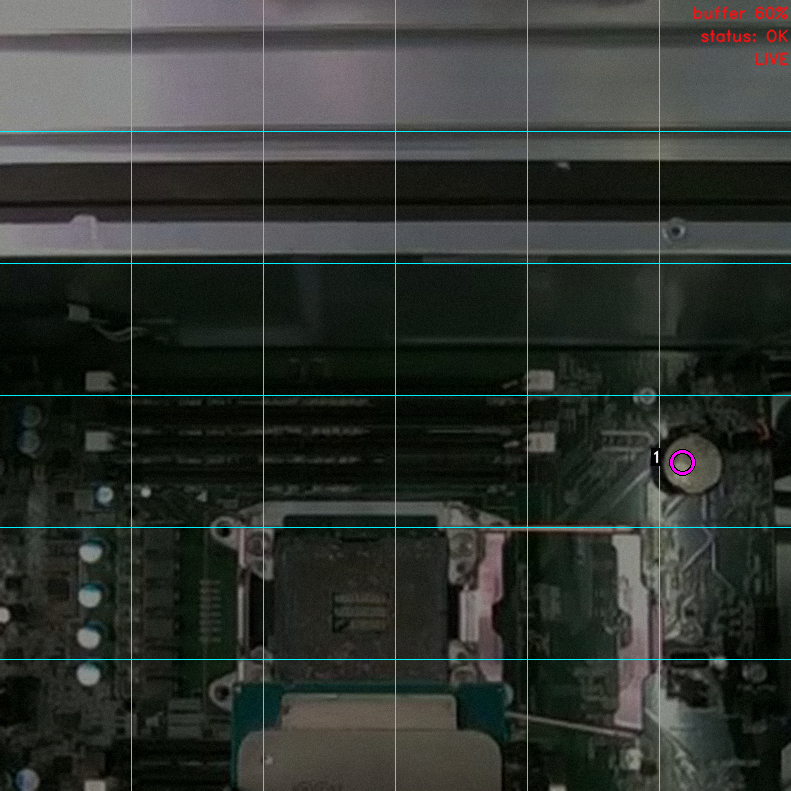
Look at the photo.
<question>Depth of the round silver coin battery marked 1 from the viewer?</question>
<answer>~12.7 inches</answer>
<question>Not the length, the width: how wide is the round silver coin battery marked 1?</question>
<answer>~0.9 inches</answer>
